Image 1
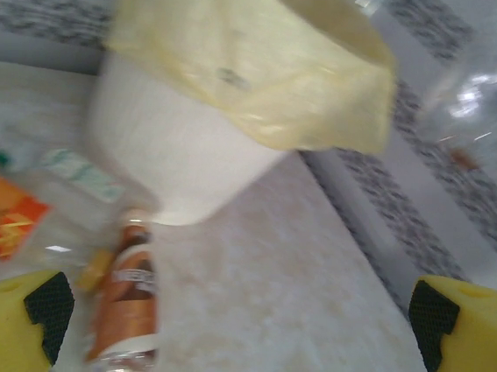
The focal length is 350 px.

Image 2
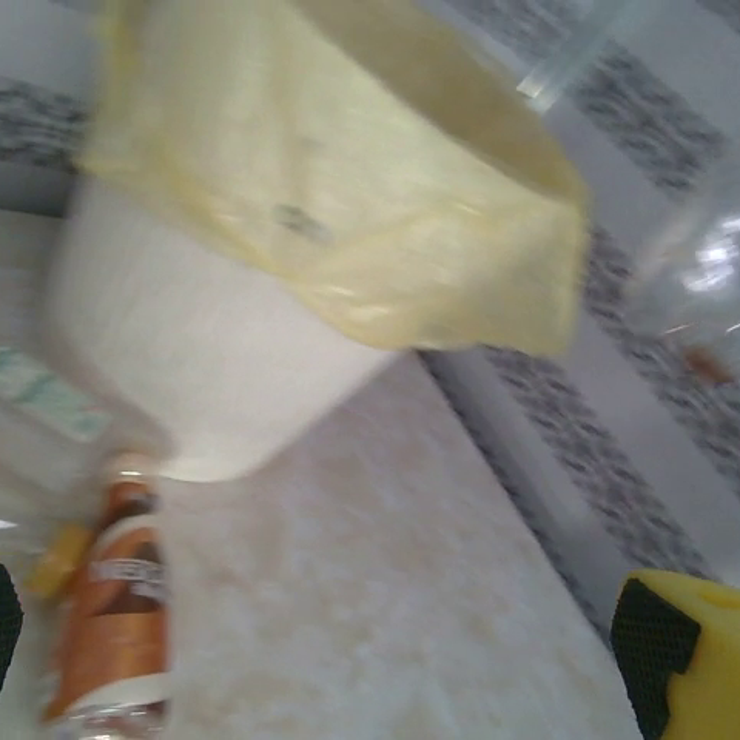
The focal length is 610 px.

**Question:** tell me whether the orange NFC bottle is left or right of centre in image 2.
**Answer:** Left.

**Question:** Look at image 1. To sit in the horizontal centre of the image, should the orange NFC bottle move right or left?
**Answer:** Right.

